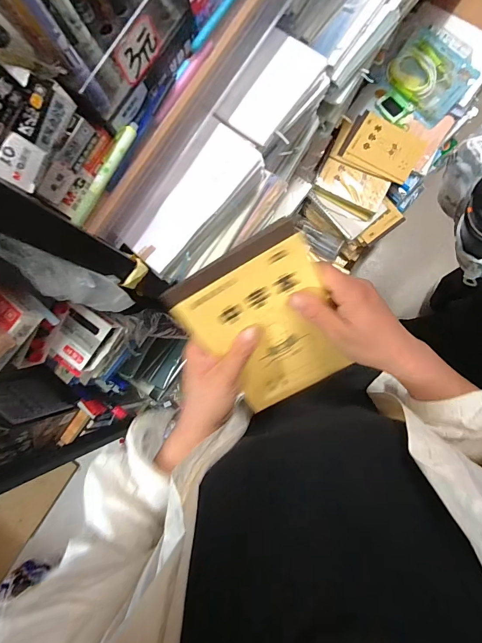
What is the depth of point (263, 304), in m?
0.342
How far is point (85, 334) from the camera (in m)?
0.425
